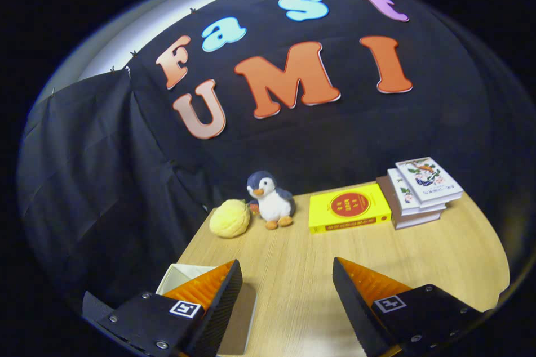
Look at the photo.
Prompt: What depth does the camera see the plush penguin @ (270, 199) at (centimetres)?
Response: Looks like 65.4 cm.

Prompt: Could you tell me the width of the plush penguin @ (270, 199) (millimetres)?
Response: I'd say 123 mm.

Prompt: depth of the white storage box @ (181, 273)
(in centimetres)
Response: The camera is 40.0 cm from the white storage box @ (181, 273).

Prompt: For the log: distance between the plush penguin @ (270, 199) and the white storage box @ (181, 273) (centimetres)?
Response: approx 41.1 cm

